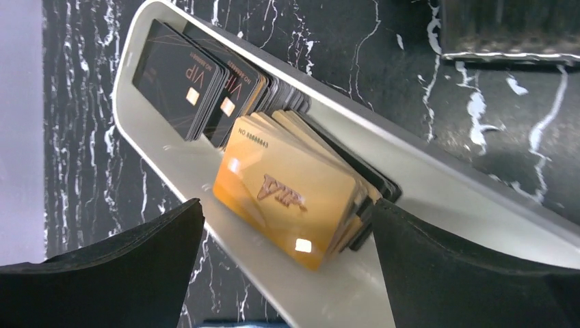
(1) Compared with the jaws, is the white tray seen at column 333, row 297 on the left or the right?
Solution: Right
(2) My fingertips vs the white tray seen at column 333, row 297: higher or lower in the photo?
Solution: Higher
